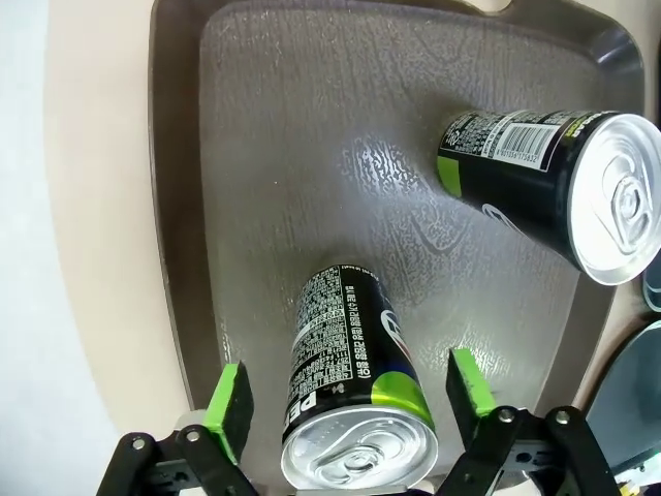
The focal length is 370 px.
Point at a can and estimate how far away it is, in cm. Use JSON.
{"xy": [358, 426], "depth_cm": 10.4}
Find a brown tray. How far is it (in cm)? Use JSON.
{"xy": [300, 114], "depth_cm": 18.3}
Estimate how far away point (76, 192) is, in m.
0.190
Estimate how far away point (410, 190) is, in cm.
20.0
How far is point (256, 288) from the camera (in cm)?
21.6
